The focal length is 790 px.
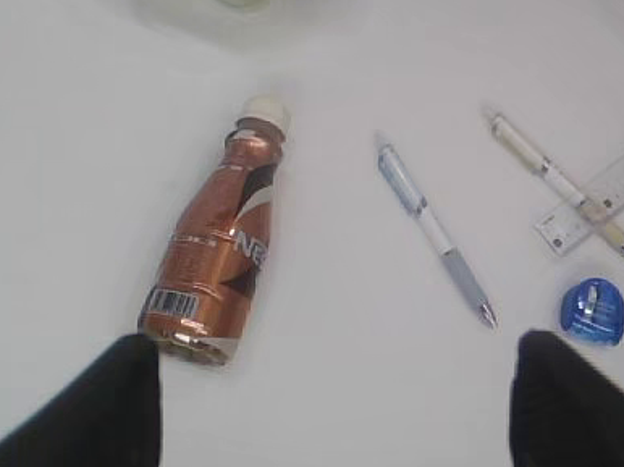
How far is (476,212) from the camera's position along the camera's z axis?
0.537 metres

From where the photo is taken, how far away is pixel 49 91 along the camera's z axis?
0.523 m

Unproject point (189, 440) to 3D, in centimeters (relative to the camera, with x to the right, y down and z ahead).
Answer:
(-7.0, 11.8, 46.8)

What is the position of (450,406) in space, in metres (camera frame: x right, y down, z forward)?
(0.085, 0.105, 0.495)

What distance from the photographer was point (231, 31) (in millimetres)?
556

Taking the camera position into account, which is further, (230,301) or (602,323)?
(602,323)

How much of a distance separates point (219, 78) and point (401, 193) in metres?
0.149

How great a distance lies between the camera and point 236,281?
447 mm

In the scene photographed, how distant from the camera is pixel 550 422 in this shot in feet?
0.339

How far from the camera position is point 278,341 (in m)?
0.491

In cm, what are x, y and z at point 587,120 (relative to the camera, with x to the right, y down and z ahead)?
(20.0, -8.2, 57.3)

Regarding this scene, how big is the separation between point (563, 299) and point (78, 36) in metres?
0.370

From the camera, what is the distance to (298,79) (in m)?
0.551

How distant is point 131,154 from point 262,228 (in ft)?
0.373

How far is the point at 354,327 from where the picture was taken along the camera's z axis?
501 mm

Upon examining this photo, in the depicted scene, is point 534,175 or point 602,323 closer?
point 602,323

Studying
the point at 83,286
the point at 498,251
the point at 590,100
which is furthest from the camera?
the point at 590,100

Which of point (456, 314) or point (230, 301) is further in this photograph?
point (456, 314)

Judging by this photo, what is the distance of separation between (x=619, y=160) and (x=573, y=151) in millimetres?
34

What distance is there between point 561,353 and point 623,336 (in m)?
0.450

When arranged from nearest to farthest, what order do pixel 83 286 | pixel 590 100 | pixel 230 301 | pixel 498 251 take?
pixel 230 301
pixel 83 286
pixel 498 251
pixel 590 100

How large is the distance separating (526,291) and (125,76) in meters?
0.303

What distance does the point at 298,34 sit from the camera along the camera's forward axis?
0.563 meters
